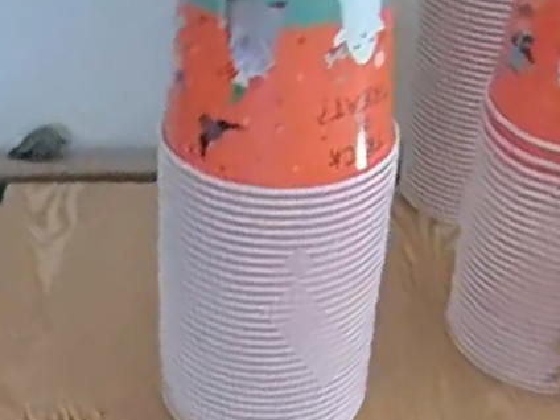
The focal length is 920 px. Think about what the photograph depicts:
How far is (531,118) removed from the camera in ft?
2.14

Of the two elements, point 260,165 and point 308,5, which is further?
point 260,165

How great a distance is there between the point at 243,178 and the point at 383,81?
0.11m

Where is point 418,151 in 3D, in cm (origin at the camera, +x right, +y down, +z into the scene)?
(14.9, -6.3, 98.7)

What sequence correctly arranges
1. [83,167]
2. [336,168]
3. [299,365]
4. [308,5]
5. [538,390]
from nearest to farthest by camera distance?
1. [308,5]
2. [336,168]
3. [299,365]
4. [538,390]
5. [83,167]

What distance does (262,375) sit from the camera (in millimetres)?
654

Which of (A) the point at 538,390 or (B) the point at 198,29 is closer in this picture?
(B) the point at 198,29

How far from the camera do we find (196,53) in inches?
21.81

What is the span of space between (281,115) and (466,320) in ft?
1.03

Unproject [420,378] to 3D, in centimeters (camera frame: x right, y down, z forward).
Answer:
(11.8, 14.0, 77.0)

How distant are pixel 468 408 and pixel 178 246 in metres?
0.28

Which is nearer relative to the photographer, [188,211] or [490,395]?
[188,211]

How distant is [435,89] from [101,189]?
1.193 ft

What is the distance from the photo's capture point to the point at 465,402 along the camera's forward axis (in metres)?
0.75

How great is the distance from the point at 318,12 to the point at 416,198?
49.9 cm

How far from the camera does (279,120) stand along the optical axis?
1.819ft

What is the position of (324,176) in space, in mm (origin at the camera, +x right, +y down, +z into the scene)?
(27, -21, 569)

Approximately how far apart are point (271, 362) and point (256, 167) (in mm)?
150

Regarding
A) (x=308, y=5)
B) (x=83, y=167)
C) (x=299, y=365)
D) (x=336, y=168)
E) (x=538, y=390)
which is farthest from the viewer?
(x=83, y=167)

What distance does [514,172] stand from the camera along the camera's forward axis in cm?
69.2

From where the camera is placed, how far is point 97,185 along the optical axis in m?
0.94

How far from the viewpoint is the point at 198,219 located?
0.62 meters

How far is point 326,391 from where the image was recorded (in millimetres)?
656
